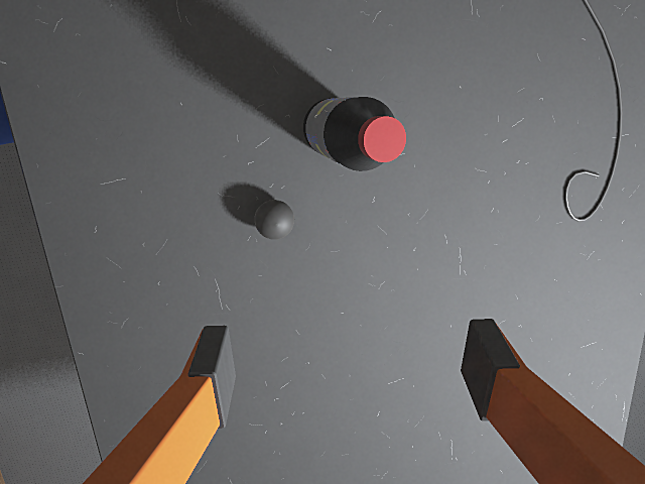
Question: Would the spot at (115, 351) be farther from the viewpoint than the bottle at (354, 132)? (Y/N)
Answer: Y.

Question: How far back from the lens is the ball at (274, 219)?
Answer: Approx. 0.416 metres.

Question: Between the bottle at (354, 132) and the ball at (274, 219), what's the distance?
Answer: Approx. 0.139 metres.

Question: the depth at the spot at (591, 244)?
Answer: Approx. 0.554 metres.

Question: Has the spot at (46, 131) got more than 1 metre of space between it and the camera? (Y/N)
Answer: N.

